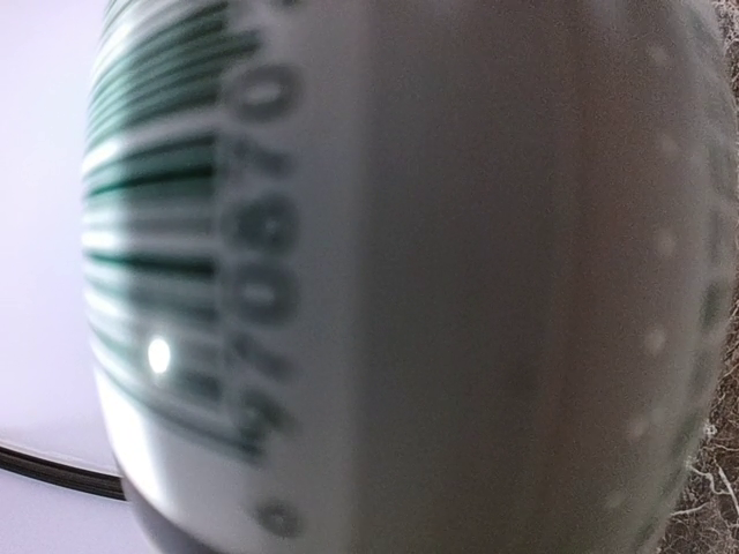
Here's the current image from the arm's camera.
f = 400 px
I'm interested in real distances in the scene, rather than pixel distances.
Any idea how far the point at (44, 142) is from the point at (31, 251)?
Around 17.1 centimeters
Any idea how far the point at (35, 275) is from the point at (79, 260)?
Around 8.8 centimeters
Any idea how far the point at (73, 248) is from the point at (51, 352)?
Around 17.0 centimeters
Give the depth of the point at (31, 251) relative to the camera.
Around 46.6 centimeters
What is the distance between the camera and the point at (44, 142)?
Around 45.8 centimeters
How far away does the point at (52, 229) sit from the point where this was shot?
Around 47.4 centimeters
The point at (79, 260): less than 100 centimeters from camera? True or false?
True
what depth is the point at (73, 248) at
Around 48.7 centimeters
